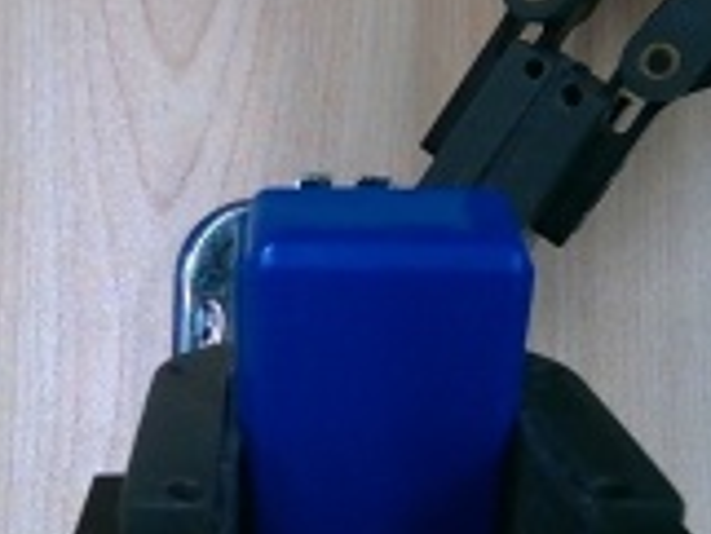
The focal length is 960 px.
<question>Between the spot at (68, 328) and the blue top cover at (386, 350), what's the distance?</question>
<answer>4.8 inches</answer>
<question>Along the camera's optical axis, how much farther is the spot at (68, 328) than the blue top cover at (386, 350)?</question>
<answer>4.2 inches</answer>
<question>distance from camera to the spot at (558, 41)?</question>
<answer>5.6 inches</answer>
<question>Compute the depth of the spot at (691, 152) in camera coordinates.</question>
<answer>7.7 inches</answer>
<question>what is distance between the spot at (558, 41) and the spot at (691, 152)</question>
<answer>2.6 inches</answer>
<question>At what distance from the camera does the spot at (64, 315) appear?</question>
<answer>7.0 inches</answer>
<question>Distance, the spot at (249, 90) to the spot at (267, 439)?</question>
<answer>5.1 inches</answer>
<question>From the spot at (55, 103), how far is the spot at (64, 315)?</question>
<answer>1.7 inches</answer>
